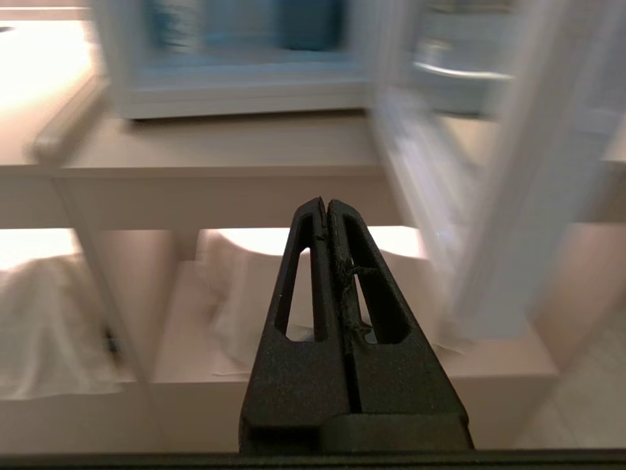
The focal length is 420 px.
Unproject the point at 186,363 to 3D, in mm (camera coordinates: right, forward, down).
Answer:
(-257, 840, 261)

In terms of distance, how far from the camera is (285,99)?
562 millimetres

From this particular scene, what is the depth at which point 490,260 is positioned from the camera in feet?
0.831

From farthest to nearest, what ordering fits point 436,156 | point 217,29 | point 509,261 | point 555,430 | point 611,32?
point 555,430, point 217,29, point 436,156, point 509,261, point 611,32

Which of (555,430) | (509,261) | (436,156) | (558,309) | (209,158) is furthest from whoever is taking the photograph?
(555,430)

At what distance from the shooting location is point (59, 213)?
1.733 ft

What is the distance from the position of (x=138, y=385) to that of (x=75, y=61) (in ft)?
2.041

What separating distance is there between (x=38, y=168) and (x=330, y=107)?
37.3 cm

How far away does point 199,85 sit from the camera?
53.6cm

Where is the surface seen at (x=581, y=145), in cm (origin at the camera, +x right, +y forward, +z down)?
(12.5, 20.2, -4.1)

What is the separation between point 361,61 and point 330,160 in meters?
0.174

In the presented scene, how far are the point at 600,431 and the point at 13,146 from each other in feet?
4.965

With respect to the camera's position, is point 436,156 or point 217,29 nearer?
point 436,156

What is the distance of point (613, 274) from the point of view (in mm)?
710

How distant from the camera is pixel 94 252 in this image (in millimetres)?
582

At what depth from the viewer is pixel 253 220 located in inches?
21.61

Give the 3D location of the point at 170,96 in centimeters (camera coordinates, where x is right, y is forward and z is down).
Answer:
(-18.4, 53.4, -17.8)

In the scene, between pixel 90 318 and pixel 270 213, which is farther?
pixel 90 318

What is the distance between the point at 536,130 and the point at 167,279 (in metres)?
0.832

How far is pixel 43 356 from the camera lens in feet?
2.557

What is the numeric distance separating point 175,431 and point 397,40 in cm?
90.6

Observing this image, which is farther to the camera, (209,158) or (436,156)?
(209,158)

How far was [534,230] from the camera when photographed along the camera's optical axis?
23.7 cm
